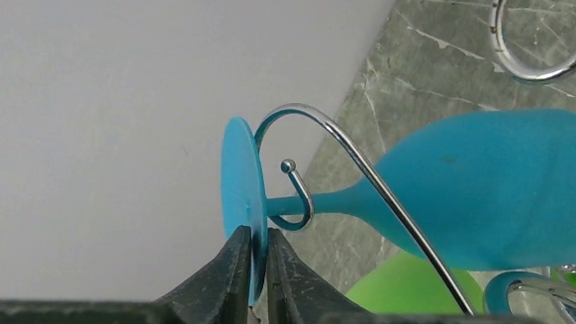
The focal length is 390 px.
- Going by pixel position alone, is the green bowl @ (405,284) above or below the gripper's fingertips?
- Below
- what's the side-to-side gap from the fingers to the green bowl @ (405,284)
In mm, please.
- Right by 85 mm
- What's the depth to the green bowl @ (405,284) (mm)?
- About 234 mm
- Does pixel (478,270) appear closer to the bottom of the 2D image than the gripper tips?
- Yes
